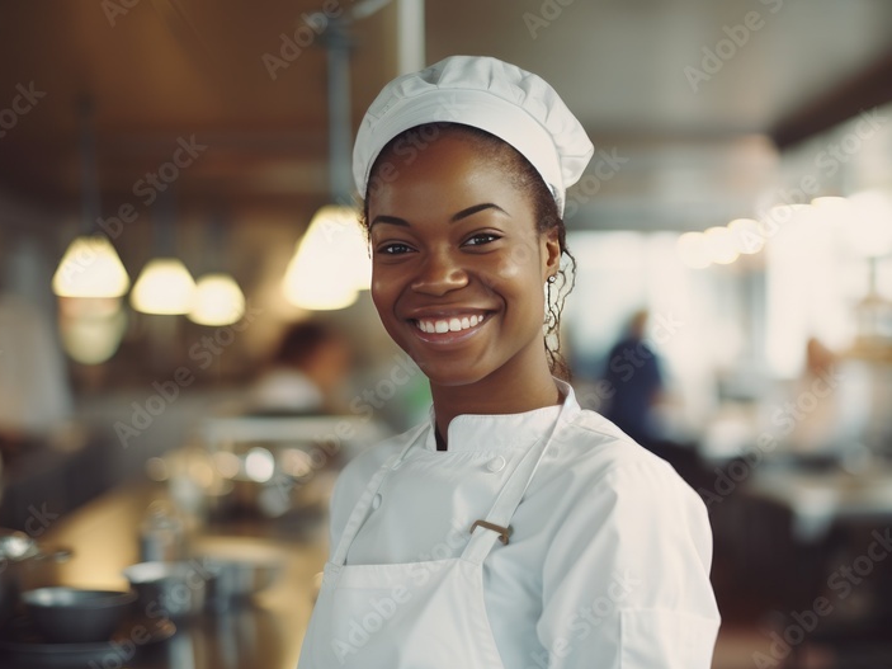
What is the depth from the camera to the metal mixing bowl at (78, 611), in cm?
210.4
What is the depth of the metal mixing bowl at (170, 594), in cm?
239.5
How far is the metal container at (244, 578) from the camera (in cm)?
256.8
